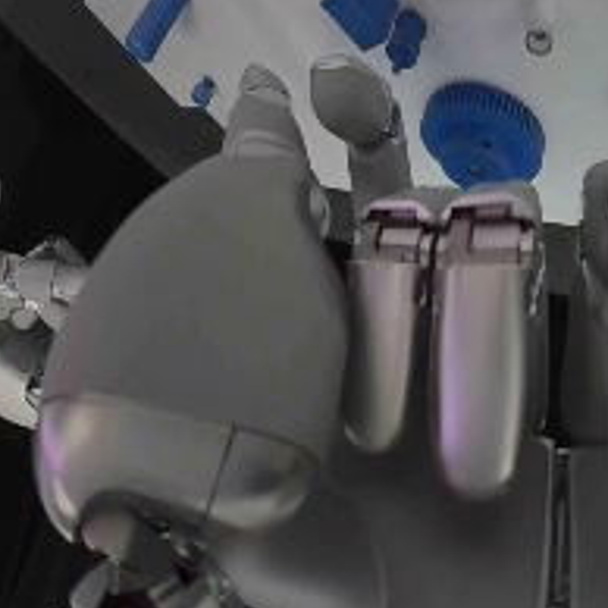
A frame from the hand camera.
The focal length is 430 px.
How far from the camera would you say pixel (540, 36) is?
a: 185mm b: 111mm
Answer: b: 111mm
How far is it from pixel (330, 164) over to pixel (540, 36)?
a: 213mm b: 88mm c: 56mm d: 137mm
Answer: a: 213mm
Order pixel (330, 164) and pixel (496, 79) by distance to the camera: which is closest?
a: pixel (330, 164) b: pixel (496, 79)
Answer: b: pixel (496, 79)
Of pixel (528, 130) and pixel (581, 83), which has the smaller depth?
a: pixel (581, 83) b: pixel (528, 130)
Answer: a: pixel (581, 83)
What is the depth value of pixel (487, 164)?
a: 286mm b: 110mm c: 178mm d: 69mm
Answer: c: 178mm
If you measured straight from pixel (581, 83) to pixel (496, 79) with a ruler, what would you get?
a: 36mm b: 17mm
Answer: a: 36mm
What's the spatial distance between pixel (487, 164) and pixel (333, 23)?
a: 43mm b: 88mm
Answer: b: 88mm
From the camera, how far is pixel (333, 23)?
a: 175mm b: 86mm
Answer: a: 175mm
